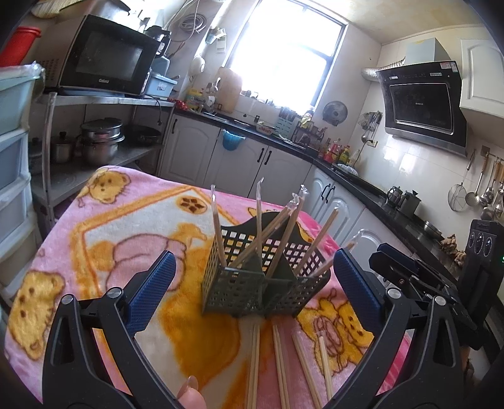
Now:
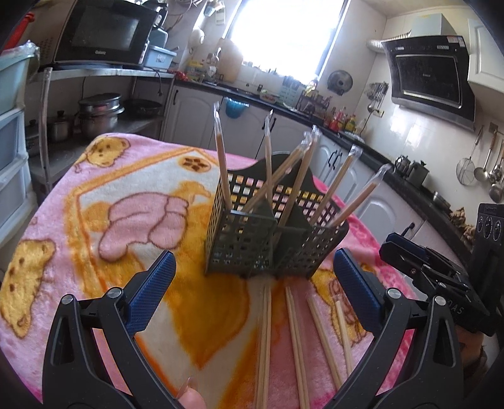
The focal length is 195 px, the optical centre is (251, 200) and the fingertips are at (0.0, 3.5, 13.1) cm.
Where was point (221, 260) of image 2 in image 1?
[216, 303]
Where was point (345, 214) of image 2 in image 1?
[328, 265]
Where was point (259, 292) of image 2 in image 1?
[249, 329]
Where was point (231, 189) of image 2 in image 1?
[225, 244]
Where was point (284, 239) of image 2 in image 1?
[271, 288]
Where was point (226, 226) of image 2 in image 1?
[220, 278]
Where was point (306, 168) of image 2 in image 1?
[293, 223]
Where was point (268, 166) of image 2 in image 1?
[259, 224]
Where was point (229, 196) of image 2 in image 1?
[223, 253]
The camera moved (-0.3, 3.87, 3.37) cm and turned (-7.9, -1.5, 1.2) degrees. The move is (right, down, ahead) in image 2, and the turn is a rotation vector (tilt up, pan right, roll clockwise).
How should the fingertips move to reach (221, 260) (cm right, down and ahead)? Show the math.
Same point in image 1: (216, 303)
Lens distortion: too large to triangulate
Estimated depth ~ 23.5 cm
Right of the camera ~ -3.7 cm
Down from the camera ~ 7.6 cm
From the fingertips = (right, down, depth) - fingertips = (-3.7, 7.6, 23.5) - (0.0, 3.5, 13.1) = (-3.7, 4.1, 10.4) cm
Between the fingers? no
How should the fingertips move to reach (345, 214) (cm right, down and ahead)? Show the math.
Same point in image 1: (328, 265)
Lens distortion: too large to triangulate
Estimated depth ~ 21.8 cm
Right of the camera ~ 11.5 cm
Down from the camera ~ 1.7 cm
From the fingertips = (right, down, depth) - fingertips = (11.5, 1.7, 21.8) - (0.0, 3.5, 13.1) = (11.5, -1.8, 8.7) cm
Between the fingers? no
